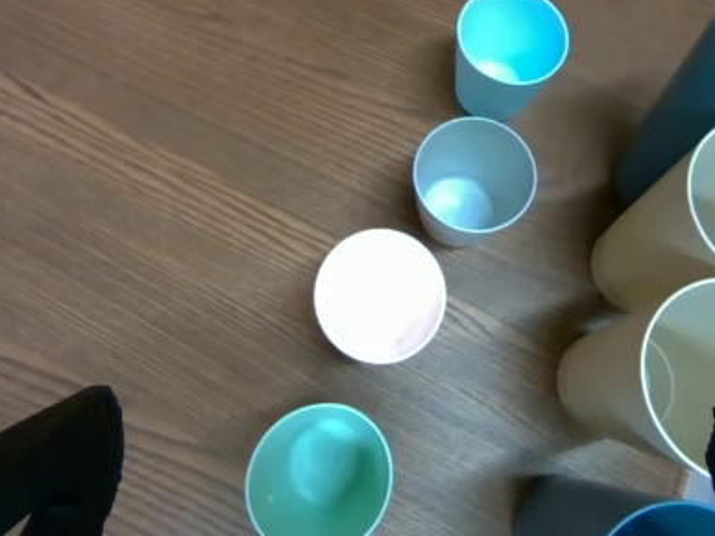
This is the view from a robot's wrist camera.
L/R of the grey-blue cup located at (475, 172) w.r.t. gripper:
right
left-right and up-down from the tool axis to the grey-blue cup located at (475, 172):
right: 3.9 centimeters, down: 10.0 centimeters
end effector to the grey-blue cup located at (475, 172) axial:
33.4 centimeters
